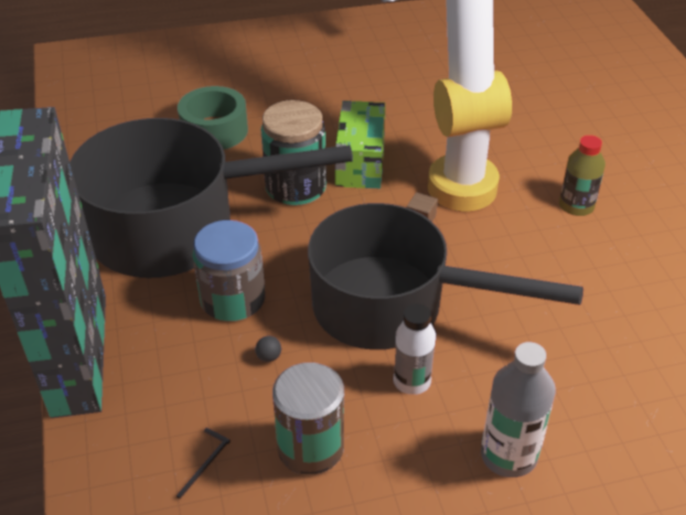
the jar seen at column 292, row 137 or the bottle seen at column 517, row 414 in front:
the bottle
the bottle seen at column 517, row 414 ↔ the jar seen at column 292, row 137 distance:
51 cm
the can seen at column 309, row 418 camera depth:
93 cm
